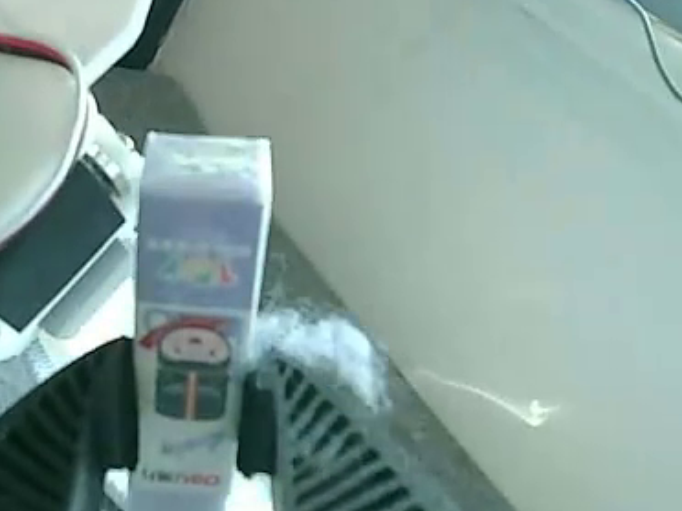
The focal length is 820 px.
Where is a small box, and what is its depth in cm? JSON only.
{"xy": [198, 321], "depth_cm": 11.3}
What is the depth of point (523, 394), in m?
0.508
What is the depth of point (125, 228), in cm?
16.0
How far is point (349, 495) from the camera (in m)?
0.096
